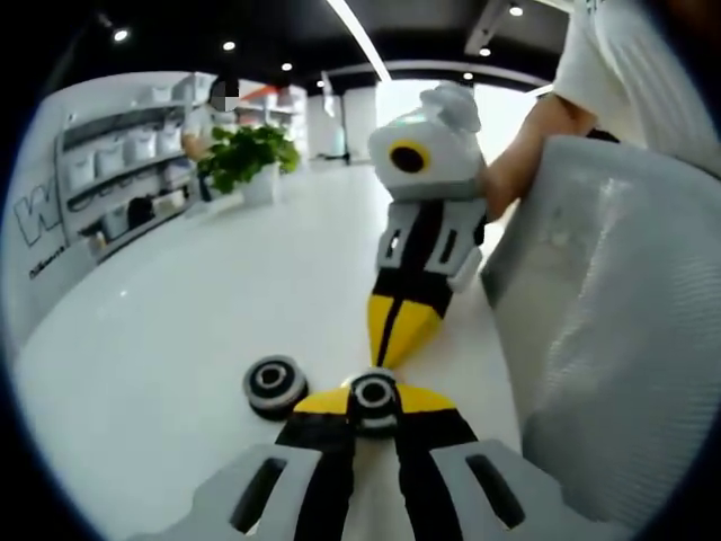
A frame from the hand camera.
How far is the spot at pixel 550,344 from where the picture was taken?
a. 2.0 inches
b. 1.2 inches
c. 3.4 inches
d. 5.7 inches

d

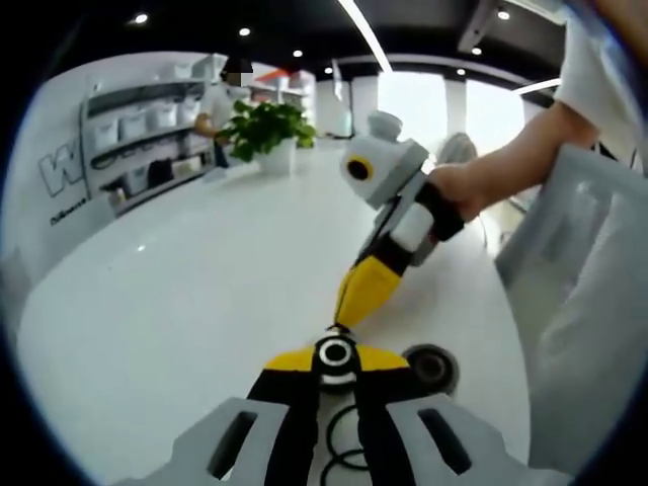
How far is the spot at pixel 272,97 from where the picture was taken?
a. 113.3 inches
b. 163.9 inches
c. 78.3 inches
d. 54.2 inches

a

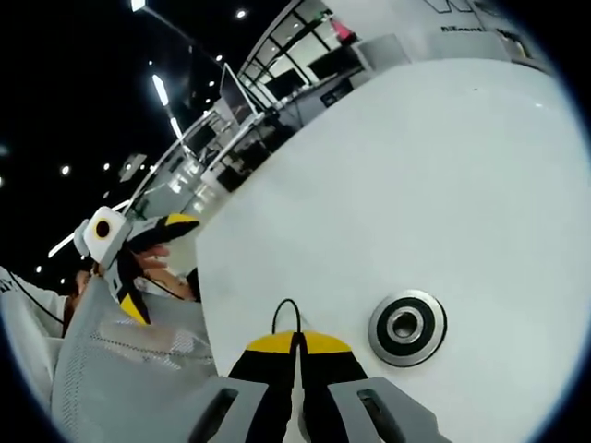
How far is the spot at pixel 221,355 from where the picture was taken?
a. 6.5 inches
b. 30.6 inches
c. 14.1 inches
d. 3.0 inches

a

